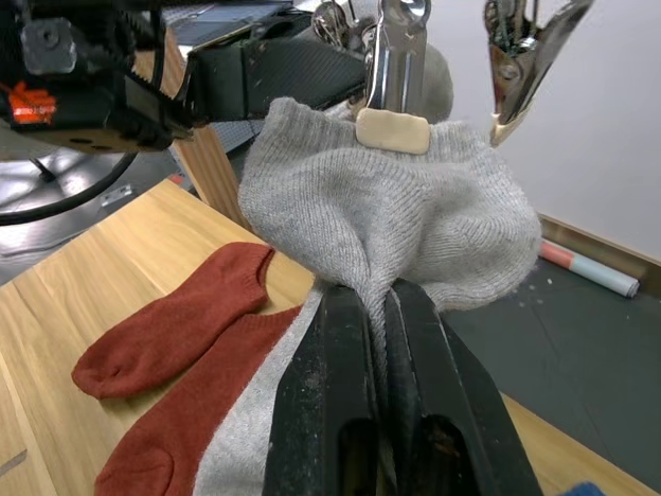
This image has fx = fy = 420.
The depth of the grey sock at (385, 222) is 9.6 cm.
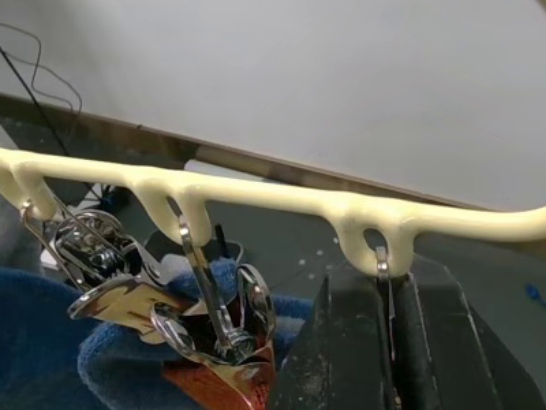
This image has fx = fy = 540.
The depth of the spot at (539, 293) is 100.5 cm.
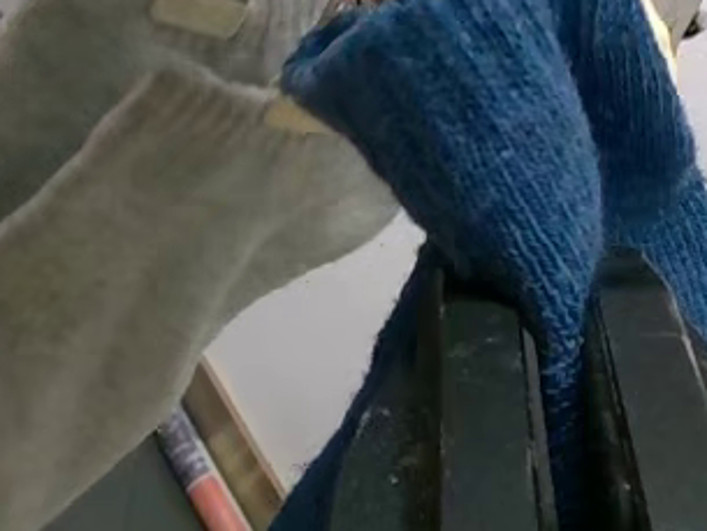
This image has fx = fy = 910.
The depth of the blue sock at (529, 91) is 7.6 cm.
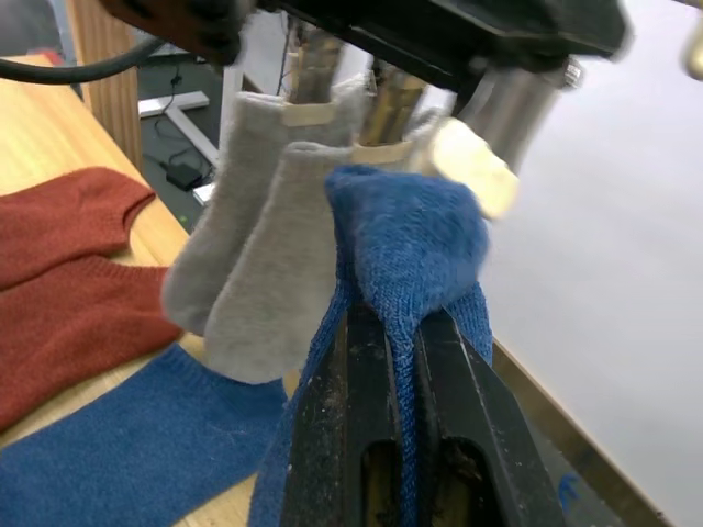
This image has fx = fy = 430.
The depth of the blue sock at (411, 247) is 7.6 cm.
